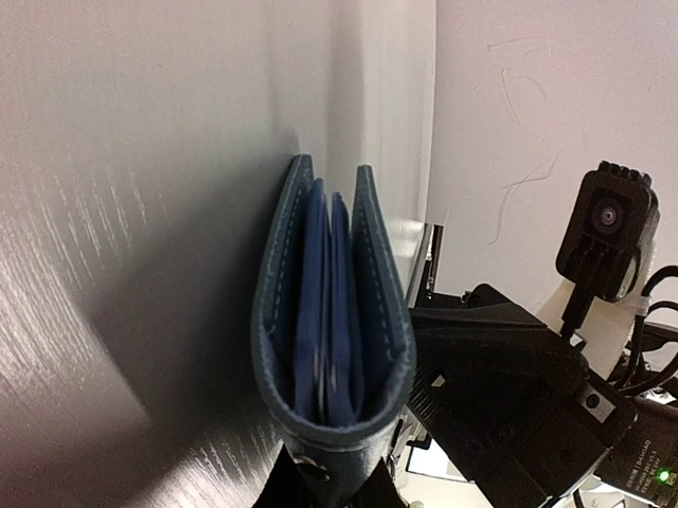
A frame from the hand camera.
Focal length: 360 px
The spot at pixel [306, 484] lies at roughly 63 mm from the camera.
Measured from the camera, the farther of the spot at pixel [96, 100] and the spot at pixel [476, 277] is the spot at pixel [476, 277].
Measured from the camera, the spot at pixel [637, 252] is 106 mm away.
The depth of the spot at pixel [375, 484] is 62 mm.
